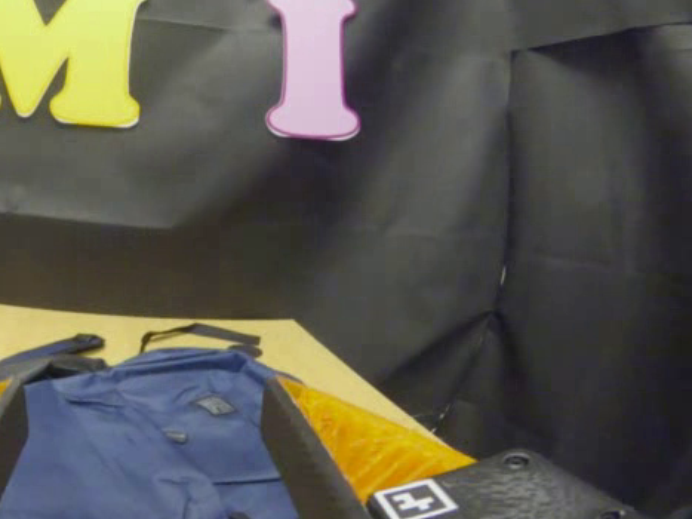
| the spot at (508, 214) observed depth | 912 mm |
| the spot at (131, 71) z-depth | 681 mm |
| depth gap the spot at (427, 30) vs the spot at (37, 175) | 203 mm |
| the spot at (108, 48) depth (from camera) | 660 mm |
